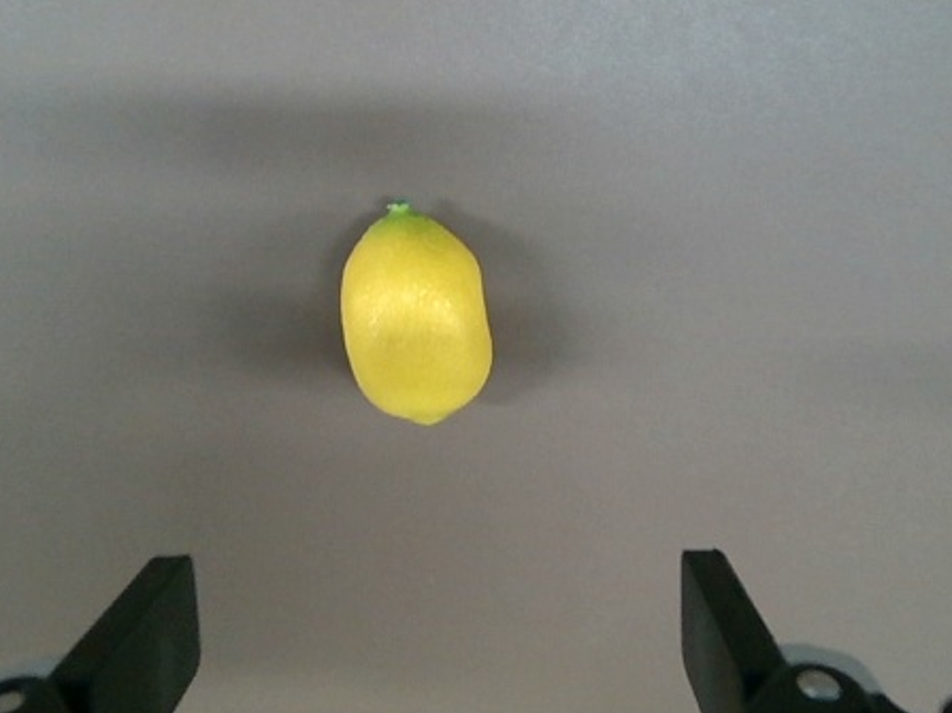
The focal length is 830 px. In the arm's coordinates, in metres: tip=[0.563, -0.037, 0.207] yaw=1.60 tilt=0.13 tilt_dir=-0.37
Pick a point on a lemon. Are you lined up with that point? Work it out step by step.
Lemon: pixel (412, 301)
Spot straight below the gripper: (486, 304)
Gap right in the image ≈ -0.028 m
Gap up in the image ≈ 0.007 m
Image right, in the arm's axes = (cos(yaw), sin(yaw)) = (cos(1.60), sin(1.60)) = (-0.029, 1.000)
Image up, in the arm's axes = (-sin(yaw), cos(yaw)) = (-1.000, -0.029)
Move = gap right × image right + gap up × image up = -0.028 × (-0.029, 1.000) + 0.007 × (-1.000, -0.029) = (-0.006, -0.028) m
New position = tip + move = (0.563, -0.037) + (-0.006, -0.028) = (0.557, -0.065) m
Distance to move = √((-0.006)² + (-0.028)²) = 0.029 m
Lined up (within 0.02 m)? 0.029 ≥ 0.02, so no
